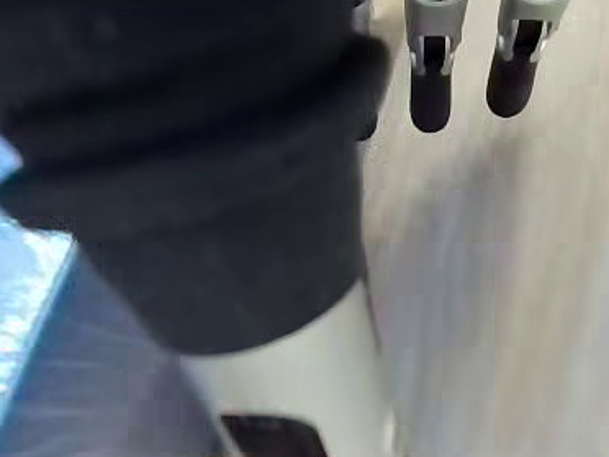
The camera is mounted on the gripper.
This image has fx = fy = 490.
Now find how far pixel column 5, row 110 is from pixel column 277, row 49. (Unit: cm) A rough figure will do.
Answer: 3 centimetres
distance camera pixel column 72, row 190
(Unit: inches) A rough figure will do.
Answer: 2 inches
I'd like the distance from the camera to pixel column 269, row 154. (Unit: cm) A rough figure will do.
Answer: 5 centimetres
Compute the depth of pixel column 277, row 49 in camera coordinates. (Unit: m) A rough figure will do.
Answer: 0.05 metres
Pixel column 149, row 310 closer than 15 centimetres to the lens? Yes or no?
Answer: yes
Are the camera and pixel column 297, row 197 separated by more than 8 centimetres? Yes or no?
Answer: no
